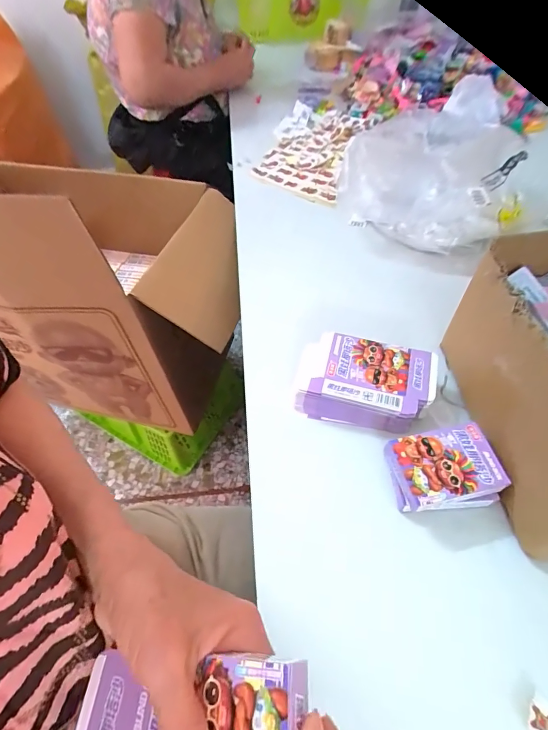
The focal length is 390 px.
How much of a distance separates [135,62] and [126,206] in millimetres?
308

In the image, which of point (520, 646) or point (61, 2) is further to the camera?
point (61, 2)

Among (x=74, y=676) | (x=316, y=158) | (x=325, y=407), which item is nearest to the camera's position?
(x=74, y=676)

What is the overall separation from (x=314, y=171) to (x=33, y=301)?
1.842 feet

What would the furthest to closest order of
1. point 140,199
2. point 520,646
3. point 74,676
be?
point 140,199
point 520,646
point 74,676

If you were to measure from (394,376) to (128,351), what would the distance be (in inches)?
19.61

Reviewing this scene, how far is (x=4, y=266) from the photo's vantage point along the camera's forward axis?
543mm

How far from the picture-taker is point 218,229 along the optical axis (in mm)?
691

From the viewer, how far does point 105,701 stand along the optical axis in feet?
0.667

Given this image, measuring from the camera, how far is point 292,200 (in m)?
0.756

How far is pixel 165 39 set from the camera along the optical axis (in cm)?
83.3

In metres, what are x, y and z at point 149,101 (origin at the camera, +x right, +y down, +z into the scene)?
(-0.298, -0.631, 0.924)

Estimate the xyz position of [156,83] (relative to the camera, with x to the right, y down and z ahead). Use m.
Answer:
(-0.271, -0.653, 0.893)

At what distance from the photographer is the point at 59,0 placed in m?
1.106

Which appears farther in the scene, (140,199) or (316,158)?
(140,199)

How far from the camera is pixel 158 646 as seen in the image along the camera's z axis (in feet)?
0.607

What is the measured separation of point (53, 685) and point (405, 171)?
0.664 metres

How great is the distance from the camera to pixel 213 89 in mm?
980

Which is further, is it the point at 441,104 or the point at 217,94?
the point at 217,94

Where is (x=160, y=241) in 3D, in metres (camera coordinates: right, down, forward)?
(-0.276, -0.301, 0.940)

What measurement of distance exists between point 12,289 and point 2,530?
51.4cm

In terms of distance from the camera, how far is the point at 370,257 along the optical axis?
690mm

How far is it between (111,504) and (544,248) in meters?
0.453
